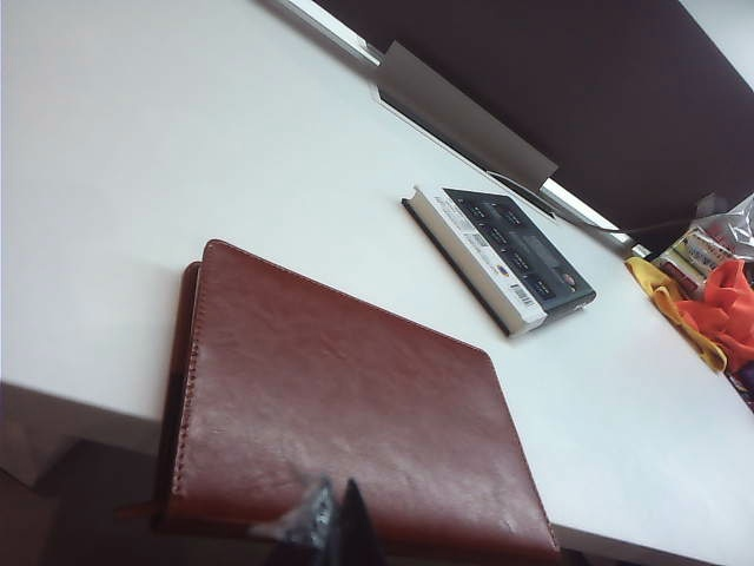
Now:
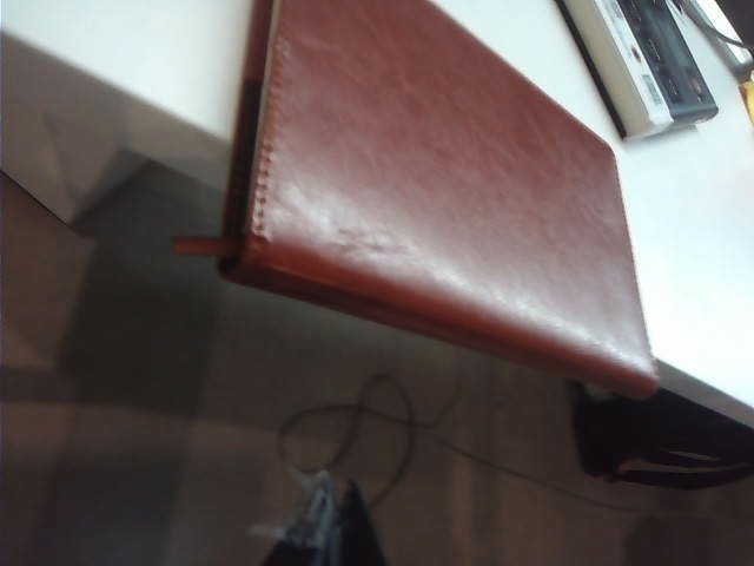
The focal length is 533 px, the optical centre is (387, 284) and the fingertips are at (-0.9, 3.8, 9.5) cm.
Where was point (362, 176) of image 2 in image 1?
[261, 429]
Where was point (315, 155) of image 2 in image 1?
[222, 423]
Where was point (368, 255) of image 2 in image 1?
[269, 491]
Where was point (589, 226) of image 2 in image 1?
[473, 424]
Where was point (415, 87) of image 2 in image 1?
[303, 351]
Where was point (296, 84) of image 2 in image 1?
[206, 373]
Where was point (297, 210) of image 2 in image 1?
[209, 467]
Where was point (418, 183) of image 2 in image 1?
[310, 423]
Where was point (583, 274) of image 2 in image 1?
[474, 465]
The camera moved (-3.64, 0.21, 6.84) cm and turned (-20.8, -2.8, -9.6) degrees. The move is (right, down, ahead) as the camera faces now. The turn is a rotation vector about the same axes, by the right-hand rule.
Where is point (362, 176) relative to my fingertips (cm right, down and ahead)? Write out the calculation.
Match in image 1: (261, 429)
Lens distortion: small
Corrected for the turn = (261, 429) rotated by (20.8, 2.8, 9.6) degrees = (285, 212)
Disparity in x = 285 - 362 = -77 px
Pixels from centre = 285 - 387 = -102 px
Depth = (focal length × move right - pixels from centre × move ahead) / disparity = (533 × (-3.64) - (-102) × 6.84) / (-77) = (-1940.12 - (-697.68)) / (-77) = -1242.44 / (-77) = 16.1 cm
Right of the camera = (x - centre x) × depth / focal length = (362 - 387) × 16.1 / 533 = -0.8 cm
Down from the camera = (y - centre y) × depth / focal length = (176 - 284) × 16.1 / 533 = -3.3 cm
Offset = (right, down, depth) - fingertips = (-0.8, -3.3, 16.1) - (-0.9, 3.8, 9.5) = (0.1, -7.1, 6.6) cm
Between the fingers? no
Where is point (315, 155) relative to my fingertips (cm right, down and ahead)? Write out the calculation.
Match in image 1: (222, 423)
Lens distortion: small
Corrected for the turn = (222, 423) rotated by (20.8, 2.8, 9.6) degrees = (249, 200)
Disparity in x = 249 - 315 = -66 px
Pixels from centre = 249 - 387 = -138 px
Depth = (focal length × move right - pixels from centre × move ahead) / disparity = (533 × (-3.64) - (-138) × 6.84) / (-66) = (-1940.12 - (-943.92)) / (-66) = -996.2 / (-66) = 15.1 cm
Right of the camera = (x - centre x) × depth / focal length = (315 - 387) × 15.1 / 533 = -2.0 cm
Down from the camera = (y - centre y) × depth / focal length = (155 - 284) × 15.1 / 533 = -3.7 cm
Offset = (right, down, depth) - fingertips = (-2.0, -3.7, 15.1) - (-0.9, 3.8, 9.5) = (-1.1, -7.5, 5.6) cm
Between the fingers? no
